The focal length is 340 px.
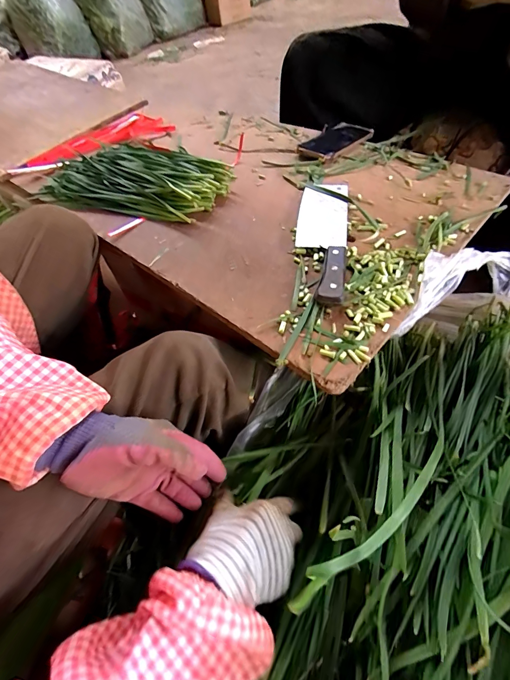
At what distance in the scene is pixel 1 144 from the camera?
0.81m

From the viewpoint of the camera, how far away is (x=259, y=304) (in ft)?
1.34

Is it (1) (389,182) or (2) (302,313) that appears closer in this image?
(2) (302,313)

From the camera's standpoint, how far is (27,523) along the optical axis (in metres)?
0.30

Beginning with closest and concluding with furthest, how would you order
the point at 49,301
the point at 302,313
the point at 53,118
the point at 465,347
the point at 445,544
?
the point at 445,544 → the point at 302,313 → the point at 465,347 → the point at 49,301 → the point at 53,118

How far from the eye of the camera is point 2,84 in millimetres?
1015

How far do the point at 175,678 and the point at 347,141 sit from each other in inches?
30.79

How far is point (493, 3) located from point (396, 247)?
0.48 m

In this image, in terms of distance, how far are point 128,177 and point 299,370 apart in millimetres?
466

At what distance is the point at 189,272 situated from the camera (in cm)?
45.4

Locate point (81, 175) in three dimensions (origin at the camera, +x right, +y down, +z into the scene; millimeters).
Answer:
(-317, -300, 619)

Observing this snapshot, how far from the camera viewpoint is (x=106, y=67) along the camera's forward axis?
3.585 feet

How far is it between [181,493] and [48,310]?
1.106ft

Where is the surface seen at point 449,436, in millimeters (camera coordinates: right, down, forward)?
(211, 105, 369)

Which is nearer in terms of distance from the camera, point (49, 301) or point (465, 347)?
point (465, 347)

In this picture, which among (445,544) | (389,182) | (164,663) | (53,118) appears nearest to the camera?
(164,663)

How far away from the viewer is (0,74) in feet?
3.46

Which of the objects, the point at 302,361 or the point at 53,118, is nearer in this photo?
the point at 302,361

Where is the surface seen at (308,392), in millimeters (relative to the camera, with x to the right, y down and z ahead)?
(64, 62, 404)

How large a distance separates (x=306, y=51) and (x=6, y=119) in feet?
2.45

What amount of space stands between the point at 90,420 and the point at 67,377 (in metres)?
0.05

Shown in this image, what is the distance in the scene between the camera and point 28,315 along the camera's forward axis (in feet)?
1.51

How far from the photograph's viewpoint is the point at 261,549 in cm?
30.5
